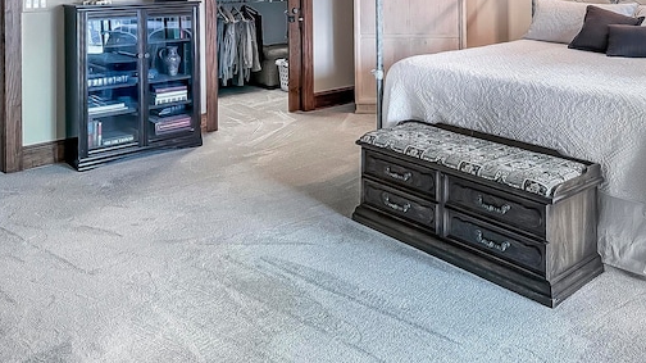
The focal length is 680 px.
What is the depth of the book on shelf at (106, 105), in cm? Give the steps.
Edge pixels: (87, 105), (131, 105)
Physical size ≈ 31.7 cm
Apparent size = 131 - 87 = 44 px
Depth = focal length · physical size / apparent size = 680 · 31.7 / 44 = 489.9 cm
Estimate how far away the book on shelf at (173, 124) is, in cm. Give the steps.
Edge pixels: (151, 126), (191, 123)
Physical size ≈ 30.3 cm
Apparent size = √((191 - 151)² + (126 - 123)²) = 40 px
Depth = focal length · physical size / apparent size = 680 · 30.3 / 40 = 515.1 cm
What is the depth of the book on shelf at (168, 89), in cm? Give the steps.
Edge pixels: (152, 89), (187, 89)
Physical size ≈ 26.6 cm
Apparent size = 187 - 152 = 35 px
Depth = focal length · physical size / apparent size = 680 · 26.6 / 35 = 516.8 cm
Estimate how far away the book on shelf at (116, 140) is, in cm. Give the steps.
Edge pixels: (101, 141), (135, 136)
Physical size ≈ 25.6 cm
Apparent size = √((135 - 101)² + (141 - 136)²) = 34 px
Depth = focal length · physical size / apparent size = 680 · 25.6 / 34 = 512.0 cm
